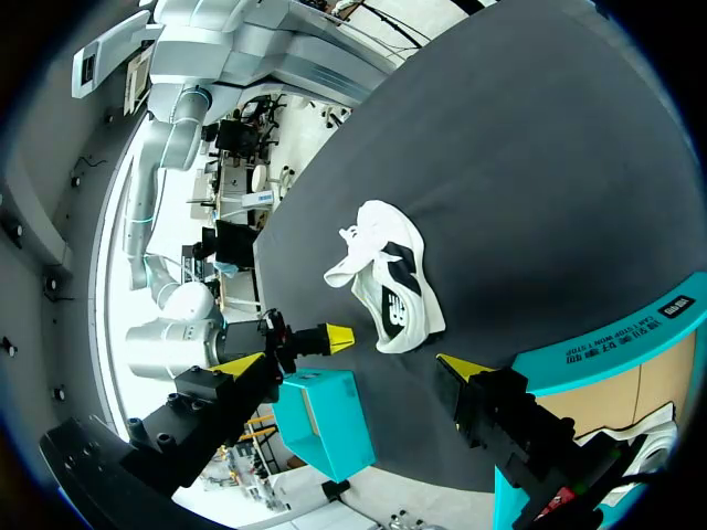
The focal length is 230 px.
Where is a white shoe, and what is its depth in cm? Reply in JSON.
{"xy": [388, 276], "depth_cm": 35.6}
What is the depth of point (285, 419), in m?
0.73
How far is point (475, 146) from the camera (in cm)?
30.9
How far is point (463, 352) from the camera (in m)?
0.34
